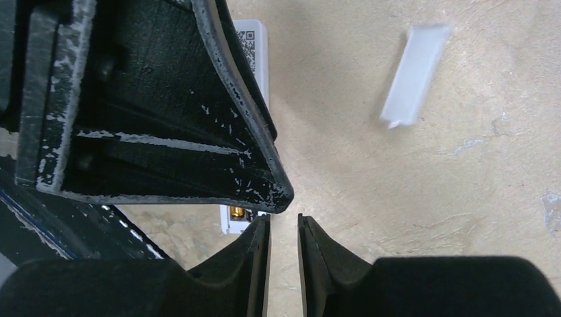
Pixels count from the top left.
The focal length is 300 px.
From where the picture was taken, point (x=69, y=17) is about 6.2 cm away.
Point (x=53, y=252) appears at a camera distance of 26.9 cm.
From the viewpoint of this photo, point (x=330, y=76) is 20.8 cm away.
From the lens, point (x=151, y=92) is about 8.3 cm away.
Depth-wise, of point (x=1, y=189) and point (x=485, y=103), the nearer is point (x=485, y=103).
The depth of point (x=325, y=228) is 23.3 cm.
